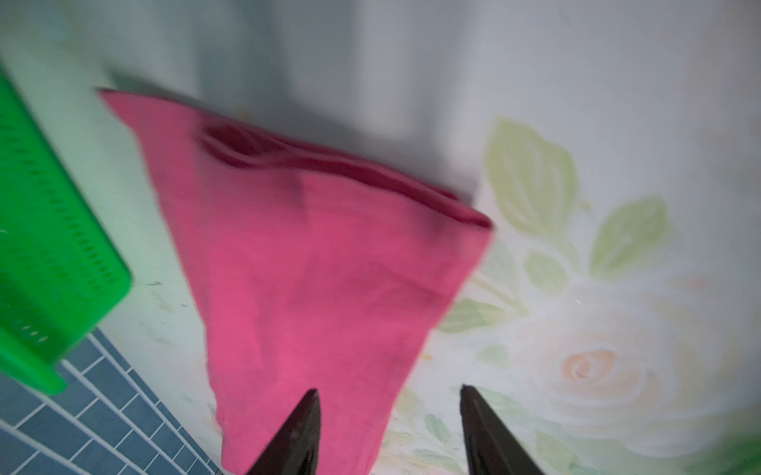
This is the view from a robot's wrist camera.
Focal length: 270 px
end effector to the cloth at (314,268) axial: 78 millimeters.
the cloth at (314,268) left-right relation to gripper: Left.
